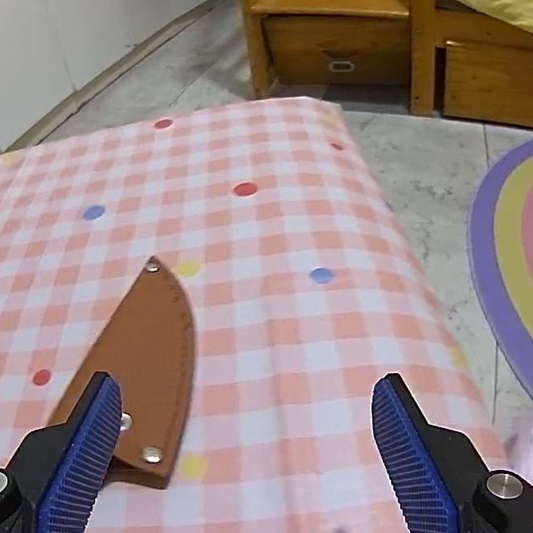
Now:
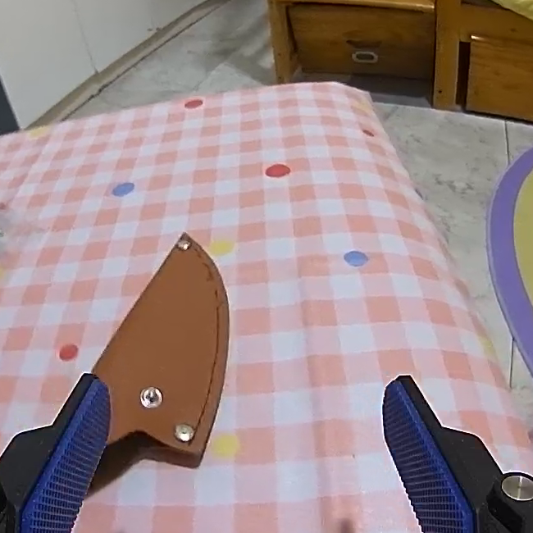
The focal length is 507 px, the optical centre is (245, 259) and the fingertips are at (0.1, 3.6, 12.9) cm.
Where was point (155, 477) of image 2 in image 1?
[125, 499]
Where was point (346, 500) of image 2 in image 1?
[311, 517]
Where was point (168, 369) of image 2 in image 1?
[136, 392]
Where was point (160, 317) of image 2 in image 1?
[129, 340]
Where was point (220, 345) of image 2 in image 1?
[186, 367]
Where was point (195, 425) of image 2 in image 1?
[163, 447]
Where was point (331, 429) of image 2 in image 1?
[296, 447]
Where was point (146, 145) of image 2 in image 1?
[116, 167]
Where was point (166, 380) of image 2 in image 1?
[134, 403]
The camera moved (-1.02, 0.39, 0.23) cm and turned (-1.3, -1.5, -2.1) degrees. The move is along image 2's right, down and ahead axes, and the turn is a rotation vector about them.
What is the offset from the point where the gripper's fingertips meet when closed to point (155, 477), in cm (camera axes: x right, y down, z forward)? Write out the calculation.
Match in image 1: (125, 499)
Lens distortion: too large to triangulate
Depth ≈ 17.0 cm
Right of the camera ≈ -3.3 cm
Down from the camera ≈ 7.9 cm
Offset = (right, down, depth) - fingertips = (-3.3, 7.9, 17.0) - (0.1, 3.6, 12.9) = (-3.4, 4.3, 4.1) cm
Would the fingertips close on that exact spot? no
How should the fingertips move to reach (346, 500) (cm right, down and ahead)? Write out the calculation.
Match in image 1: (311, 517)
Lens distortion: too large to triangulate
Depth ≈ 15.5 cm
Right of the camera ≈ 3.4 cm
Down from the camera ≈ 8.1 cm
Offset = (right, down, depth) - fingertips = (3.4, 8.1, 15.5) - (0.1, 3.6, 12.9) = (3.3, 4.5, 2.6) cm
Would the fingertips close on that exact spot? no
